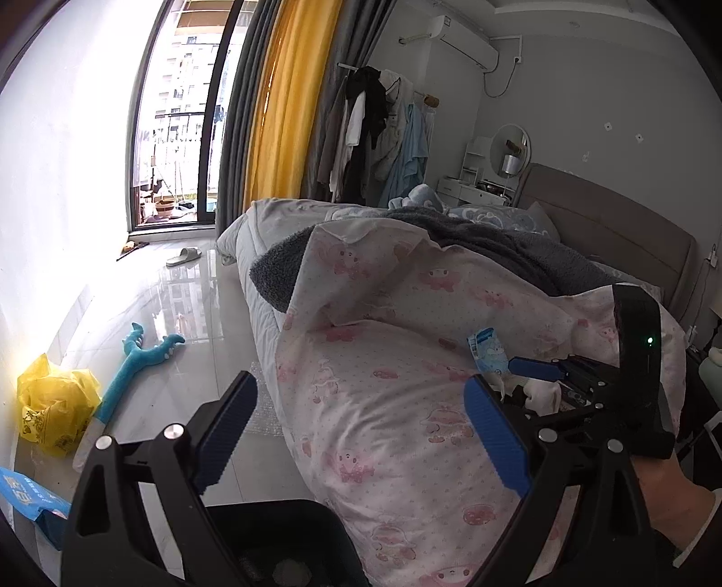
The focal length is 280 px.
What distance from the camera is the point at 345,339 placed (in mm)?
384

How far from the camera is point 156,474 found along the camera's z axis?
0.157 ft

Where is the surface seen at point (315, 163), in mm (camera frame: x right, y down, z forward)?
(-299, -942, 1747)

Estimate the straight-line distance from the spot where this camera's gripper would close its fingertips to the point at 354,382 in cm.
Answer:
19.7

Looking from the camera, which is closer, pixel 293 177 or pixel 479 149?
pixel 293 177

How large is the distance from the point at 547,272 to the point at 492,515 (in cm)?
47.2

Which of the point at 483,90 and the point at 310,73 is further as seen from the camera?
the point at 483,90

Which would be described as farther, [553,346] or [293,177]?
[293,177]

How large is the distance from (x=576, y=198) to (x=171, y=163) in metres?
3.59

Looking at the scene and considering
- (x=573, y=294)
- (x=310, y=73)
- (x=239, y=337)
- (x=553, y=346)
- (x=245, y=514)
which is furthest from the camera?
(x=310, y=73)

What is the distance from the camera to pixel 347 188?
5.855ft

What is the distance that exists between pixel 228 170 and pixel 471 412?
6.127ft

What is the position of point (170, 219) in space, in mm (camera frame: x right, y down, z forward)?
(-1549, -655, 1838)

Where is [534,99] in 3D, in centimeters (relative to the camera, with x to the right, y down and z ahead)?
(157.3, -178.6, 160.5)

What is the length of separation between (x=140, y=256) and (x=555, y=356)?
207.1cm

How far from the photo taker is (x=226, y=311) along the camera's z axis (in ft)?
3.62

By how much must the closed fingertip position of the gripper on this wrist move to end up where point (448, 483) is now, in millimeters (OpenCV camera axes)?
(81, 131, 70)

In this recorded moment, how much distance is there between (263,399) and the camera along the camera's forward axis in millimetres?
753

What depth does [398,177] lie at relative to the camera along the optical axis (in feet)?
6.53

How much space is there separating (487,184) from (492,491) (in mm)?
2570

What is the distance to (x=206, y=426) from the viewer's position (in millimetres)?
72

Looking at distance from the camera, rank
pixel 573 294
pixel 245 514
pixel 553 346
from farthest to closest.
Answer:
pixel 573 294, pixel 553 346, pixel 245 514

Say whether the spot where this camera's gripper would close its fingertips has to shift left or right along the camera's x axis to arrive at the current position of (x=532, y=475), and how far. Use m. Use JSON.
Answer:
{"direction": "right", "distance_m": 0.049}

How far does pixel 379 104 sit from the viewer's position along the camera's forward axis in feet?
4.96

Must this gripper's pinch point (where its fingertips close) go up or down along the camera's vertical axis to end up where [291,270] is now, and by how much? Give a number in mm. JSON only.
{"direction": "up", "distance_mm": 74}

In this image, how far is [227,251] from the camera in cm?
114.8

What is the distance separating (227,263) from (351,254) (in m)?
1.17
